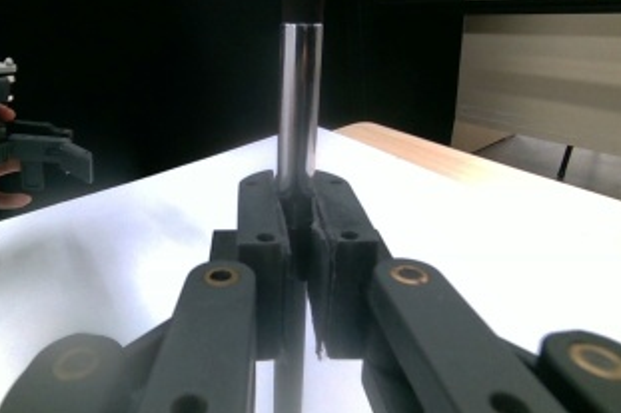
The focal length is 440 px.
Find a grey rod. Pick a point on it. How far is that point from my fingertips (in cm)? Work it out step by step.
Where the fingertips would meet: pixel (287, 206), depth ≈ 11.2 cm
Grey rod: pixel (302, 34), depth ≈ 8.2 cm
Ahead = object depth − fingertip depth = 8.2 − 11.2 = -3.0 cm
Right of the fingertips ≈ 0.1 cm
Down from the fingertips ≈ -3.4 cm
Straight-line distance = √(ahead² + right² + down²) = √((-3.0)² + 0.1² + (-3.4)²) = 4.5 cm
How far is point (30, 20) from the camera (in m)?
1.106
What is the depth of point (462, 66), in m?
1.627
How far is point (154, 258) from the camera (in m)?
0.392
